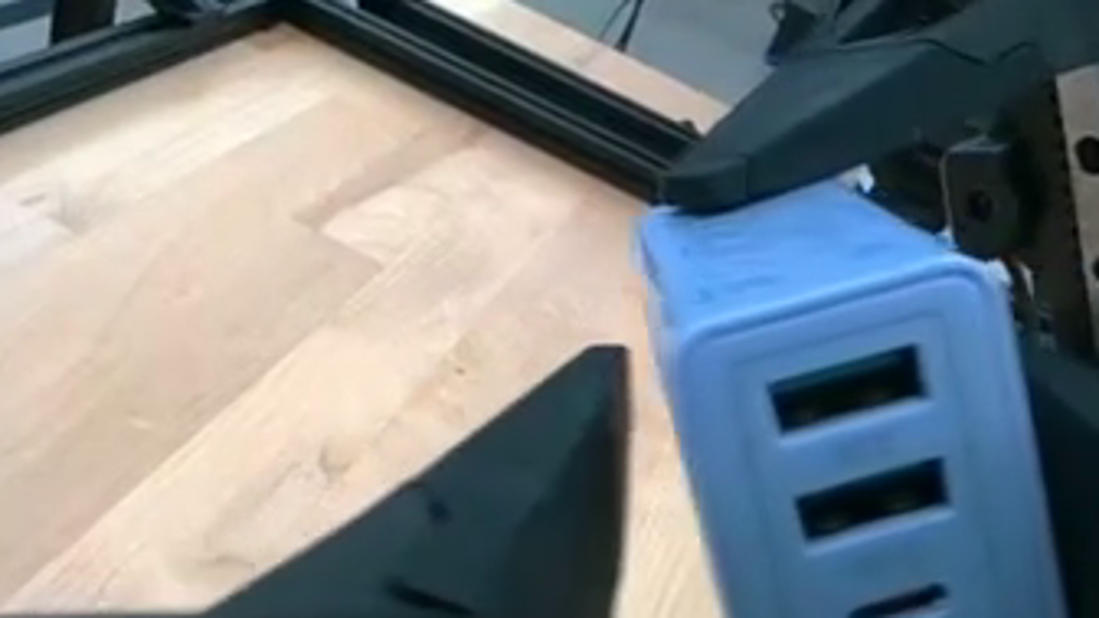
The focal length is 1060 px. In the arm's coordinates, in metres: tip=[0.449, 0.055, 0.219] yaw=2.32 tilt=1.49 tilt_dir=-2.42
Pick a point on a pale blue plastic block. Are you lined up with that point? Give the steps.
Pale blue plastic block: pixel (861, 475)
Going straight down, the gripper lands at: (806, 378)
Error right in the image ≈ -0.001 m
Error up in the image ≈ -0.026 m
Image right, in the arm's axes = (cos(yaw), sin(yaw)) = (cos(2.32), sin(2.32)) = (-0.681, 0.732)
Image up, in the arm's axes = (-sin(yaw), cos(yaw)) = (-0.732, -0.681)
Move = error right × image right + error up × image up = -0.001 × (-0.681, 0.732) + (-0.026) × (-0.732, -0.681) = (0.020, 0.017) m
Goal = tip + move = (0.449, 0.055) + (0.020, 0.017) = (0.469, 0.072) m
Distance to move = √(0.020² + 0.017²) = 0.026 m
Lined up (within 0.02 m)? 0.026 ≥ 0.02, so no
